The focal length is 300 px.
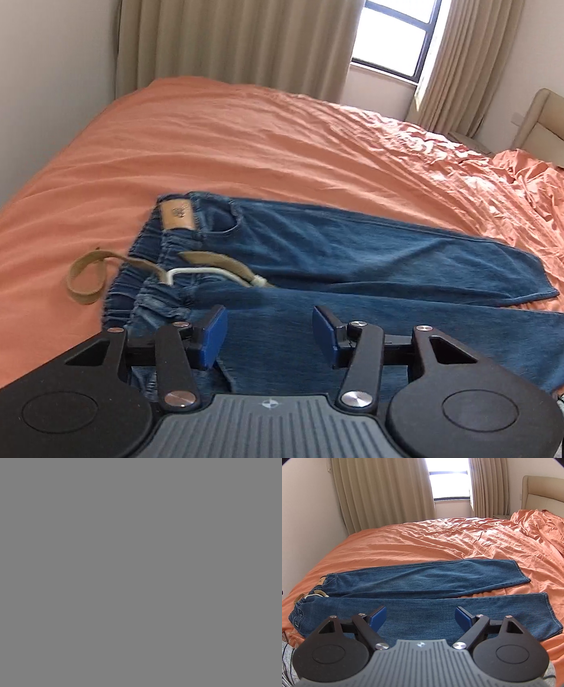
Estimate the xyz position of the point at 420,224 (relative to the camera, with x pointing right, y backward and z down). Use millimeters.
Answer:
(304, -609, -10)

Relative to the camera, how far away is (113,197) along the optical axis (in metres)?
0.440

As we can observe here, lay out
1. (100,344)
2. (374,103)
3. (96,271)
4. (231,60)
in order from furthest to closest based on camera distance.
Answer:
(374,103) → (231,60) → (96,271) → (100,344)

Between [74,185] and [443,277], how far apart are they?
0.677m

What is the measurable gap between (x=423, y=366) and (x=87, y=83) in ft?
5.772

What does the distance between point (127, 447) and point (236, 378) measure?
24.7 centimetres

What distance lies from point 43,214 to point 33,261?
10.5 cm

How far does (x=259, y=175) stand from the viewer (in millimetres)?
582

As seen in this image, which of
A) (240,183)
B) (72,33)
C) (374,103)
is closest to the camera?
(240,183)

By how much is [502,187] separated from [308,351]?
109.6 centimetres

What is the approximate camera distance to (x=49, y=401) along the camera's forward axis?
45mm

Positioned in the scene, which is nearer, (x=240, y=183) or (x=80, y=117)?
(x=240, y=183)

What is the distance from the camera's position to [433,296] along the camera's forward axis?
439 millimetres

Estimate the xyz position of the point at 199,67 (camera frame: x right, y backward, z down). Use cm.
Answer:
(-47.7, -154.9, -96.5)

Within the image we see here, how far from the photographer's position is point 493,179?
98.1cm

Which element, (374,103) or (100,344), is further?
(374,103)

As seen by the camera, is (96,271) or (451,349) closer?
(451,349)

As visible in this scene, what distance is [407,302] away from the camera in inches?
15.10

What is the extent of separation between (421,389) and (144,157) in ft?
1.926

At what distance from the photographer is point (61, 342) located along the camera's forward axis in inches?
9.47

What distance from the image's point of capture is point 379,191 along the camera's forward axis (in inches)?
26.40

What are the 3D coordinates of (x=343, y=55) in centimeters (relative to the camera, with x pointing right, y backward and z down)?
(37.0, -154.9, -103.3)

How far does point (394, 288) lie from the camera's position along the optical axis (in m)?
0.425
